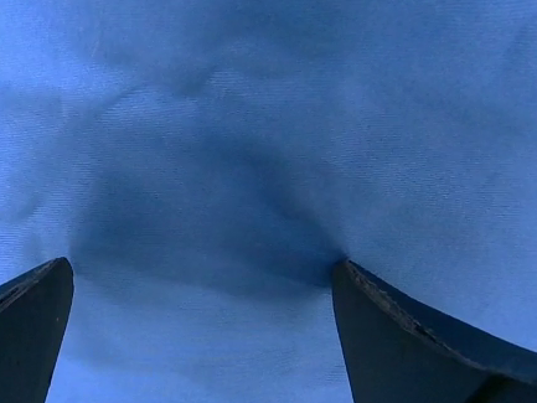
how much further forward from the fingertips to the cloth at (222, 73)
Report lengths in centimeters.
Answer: 2.1 cm more.
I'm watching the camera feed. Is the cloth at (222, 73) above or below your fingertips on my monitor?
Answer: The cloth at (222, 73) appears above the fingertips in the photo.
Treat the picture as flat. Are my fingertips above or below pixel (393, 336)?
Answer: The fingertips appear above pixel (393, 336) in the picture.
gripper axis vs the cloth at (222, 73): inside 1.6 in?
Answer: No.
